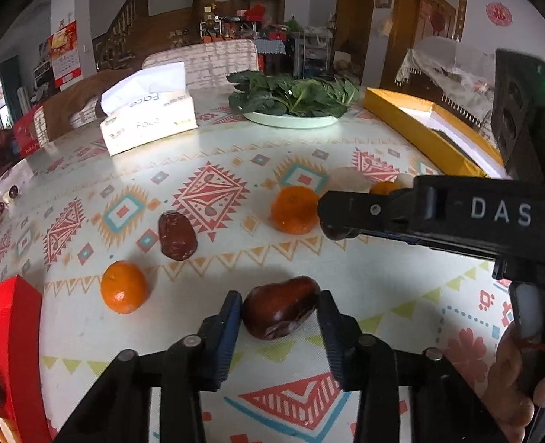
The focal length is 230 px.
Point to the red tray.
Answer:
[8,343]

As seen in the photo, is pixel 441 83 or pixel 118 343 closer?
pixel 118 343

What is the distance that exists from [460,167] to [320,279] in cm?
24.7

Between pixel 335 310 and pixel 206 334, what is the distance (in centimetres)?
5.8

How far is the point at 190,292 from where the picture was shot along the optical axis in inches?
5.40

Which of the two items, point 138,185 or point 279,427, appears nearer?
point 279,427

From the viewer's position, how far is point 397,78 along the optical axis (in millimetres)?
1325

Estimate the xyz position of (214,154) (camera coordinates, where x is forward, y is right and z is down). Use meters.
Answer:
(0.249, -0.066, -0.077)

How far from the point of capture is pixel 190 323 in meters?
0.123

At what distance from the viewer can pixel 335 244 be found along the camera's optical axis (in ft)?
0.541

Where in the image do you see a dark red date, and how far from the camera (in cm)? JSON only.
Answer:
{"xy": [279, 313], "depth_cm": 10.5}

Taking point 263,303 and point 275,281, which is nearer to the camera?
point 263,303

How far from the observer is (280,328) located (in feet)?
0.349

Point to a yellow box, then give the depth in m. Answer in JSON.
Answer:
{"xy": [429, 135], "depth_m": 0.254}

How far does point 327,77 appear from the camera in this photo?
299.5 centimetres

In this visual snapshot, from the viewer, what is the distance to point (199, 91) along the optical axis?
459mm

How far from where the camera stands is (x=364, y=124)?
33.2cm

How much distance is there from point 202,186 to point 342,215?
0.144 m

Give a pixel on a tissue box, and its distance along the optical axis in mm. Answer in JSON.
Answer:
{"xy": [148, 117], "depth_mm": 251}

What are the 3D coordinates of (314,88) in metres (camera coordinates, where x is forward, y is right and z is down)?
(0.268, 0.054, -0.180)

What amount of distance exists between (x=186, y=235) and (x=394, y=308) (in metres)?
0.146
